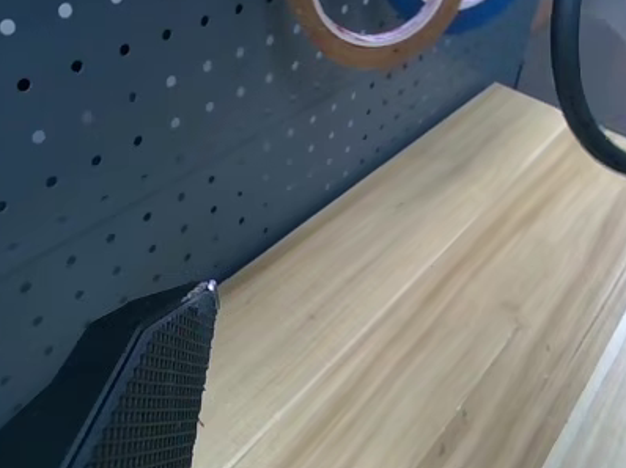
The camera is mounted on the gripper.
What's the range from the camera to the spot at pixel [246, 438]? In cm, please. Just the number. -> 34.7
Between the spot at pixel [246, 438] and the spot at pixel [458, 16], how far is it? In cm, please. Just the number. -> 30.0
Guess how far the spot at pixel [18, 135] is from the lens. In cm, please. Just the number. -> 26.2
